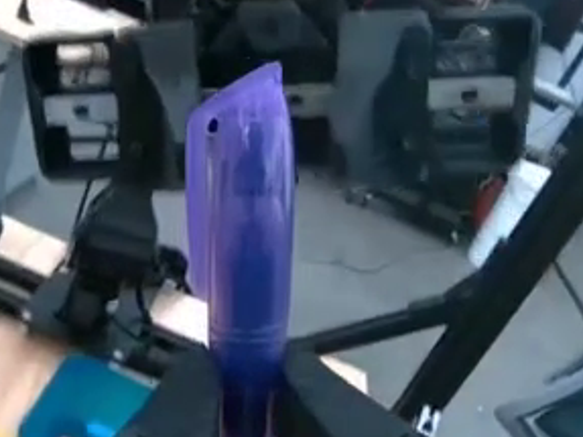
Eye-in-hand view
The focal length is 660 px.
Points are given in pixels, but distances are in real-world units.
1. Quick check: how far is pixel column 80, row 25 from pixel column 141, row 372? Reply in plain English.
Straight-line distance, pixel column 80, row 25 to pixel column 141, row 372: 1672 mm.
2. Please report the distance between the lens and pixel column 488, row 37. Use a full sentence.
From where the picture was taken, pixel column 488, row 37 is about 246 mm away.
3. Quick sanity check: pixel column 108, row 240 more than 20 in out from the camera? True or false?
True.
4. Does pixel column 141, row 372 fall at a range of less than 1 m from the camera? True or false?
True.
